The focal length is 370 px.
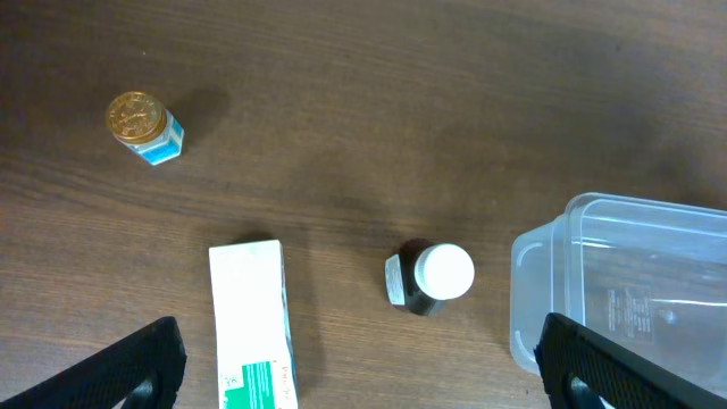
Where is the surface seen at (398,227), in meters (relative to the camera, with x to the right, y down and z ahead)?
(0.029, 0.019, 0.320)

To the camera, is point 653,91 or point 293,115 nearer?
point 293,115

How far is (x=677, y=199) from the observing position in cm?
36.1

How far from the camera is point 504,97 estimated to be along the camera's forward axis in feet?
1.209

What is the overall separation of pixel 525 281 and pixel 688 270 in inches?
6.90

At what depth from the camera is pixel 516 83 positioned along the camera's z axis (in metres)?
0.375

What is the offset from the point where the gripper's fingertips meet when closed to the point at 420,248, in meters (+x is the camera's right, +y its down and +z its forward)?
(0.038, -0.005, 0.151)

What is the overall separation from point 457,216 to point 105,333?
294 millimetres

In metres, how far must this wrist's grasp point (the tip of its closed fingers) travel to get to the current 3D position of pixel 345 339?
0.209

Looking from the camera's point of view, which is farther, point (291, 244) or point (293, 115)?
point (293, 115)

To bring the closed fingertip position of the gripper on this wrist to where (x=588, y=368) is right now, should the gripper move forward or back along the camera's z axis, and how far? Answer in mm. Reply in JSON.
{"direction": "back", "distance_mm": 20}

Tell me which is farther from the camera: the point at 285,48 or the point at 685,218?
the point at 285,48

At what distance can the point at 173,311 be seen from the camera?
0.923ft

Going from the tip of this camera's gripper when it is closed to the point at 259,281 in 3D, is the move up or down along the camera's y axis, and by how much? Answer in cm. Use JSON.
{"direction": "down", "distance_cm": 2.1}

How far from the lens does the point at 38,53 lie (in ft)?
1.062

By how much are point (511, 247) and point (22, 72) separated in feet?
1.493

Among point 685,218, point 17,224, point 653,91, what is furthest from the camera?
point 653,91

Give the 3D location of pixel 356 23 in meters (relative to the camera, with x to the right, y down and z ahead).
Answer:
(-0.009, -0.184, 0.371)

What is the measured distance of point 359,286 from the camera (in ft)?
0.995

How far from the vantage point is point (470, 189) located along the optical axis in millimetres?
338

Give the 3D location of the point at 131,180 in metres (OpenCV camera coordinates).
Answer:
(-0.194, -0.021, 0.304)

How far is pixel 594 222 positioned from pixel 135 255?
1.168 ft

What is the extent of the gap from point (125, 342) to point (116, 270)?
0.828ft

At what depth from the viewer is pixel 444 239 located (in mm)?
322

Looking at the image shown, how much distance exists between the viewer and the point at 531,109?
0.368 metres

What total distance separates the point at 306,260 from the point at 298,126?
0.121m

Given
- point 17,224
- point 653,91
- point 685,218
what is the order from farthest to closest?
point 653,91, point 17,224, point 685,218
